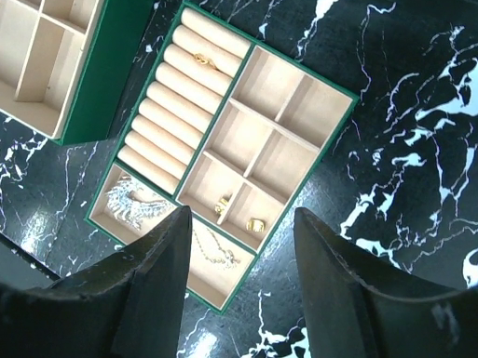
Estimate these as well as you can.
Input: What's the remaining forward stroke to the green box at column 278, row 116?
Output: 12.9 centimeters.
Input: how far left or right do the fingers have to go to be in line with the green box at column 278, row 116
Output: Just about 2.7 centimeters to the right.
